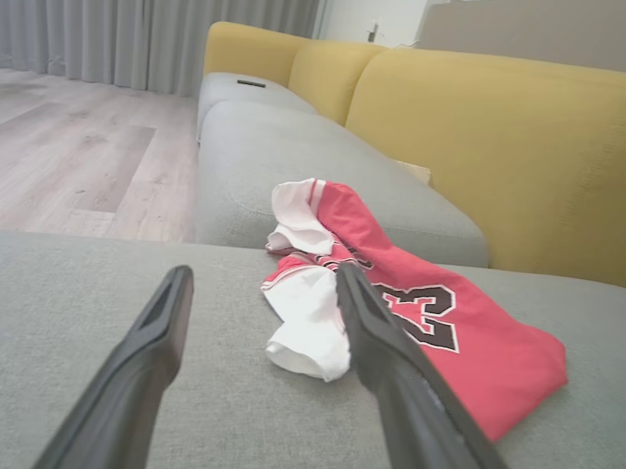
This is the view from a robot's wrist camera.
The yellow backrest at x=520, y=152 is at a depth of 32 inches.
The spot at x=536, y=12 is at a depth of 47 inches.
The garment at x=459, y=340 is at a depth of 13 inches.
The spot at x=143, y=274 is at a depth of 13 inches.
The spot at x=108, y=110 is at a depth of 91 inches.
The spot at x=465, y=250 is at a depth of 30 inches.
